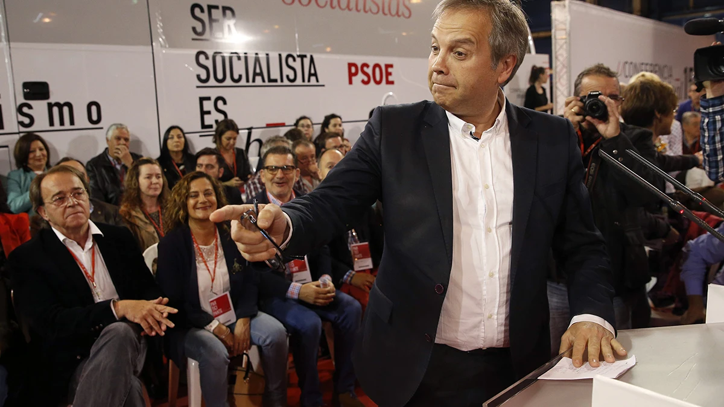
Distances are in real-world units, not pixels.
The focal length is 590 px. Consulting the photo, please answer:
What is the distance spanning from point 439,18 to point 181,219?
88.6 inches

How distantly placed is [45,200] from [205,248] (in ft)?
2.71

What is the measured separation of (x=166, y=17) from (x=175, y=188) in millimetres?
2073

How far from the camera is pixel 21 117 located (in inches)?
162

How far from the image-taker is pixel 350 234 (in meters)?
4.16

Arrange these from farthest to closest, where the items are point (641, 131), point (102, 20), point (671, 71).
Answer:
point (671, 71), point (102, 20), point (641, 131)

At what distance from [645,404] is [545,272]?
707 mm

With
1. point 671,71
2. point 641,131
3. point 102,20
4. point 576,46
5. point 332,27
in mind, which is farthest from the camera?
point 671,71

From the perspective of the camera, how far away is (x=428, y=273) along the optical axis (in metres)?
1.41

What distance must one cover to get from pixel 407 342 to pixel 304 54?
458cm

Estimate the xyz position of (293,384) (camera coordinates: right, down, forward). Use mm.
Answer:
(-440, 1166, 3789)

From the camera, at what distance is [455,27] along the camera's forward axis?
1.38 m

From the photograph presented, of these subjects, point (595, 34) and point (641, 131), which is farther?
point (595, 34)

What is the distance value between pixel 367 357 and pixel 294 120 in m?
4.33

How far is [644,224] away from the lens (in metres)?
2.83

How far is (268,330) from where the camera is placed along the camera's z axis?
10.6ft

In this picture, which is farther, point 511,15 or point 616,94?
point 616,94

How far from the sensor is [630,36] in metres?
9.28

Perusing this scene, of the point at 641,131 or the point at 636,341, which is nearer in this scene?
the point at 636,341

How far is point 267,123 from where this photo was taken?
18.0ft

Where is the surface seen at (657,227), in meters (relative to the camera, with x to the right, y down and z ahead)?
(1.49, 0.12, 2.97)

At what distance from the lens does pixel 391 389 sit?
151cm

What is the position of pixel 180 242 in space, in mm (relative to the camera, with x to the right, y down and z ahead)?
(-983, 212, 3188)
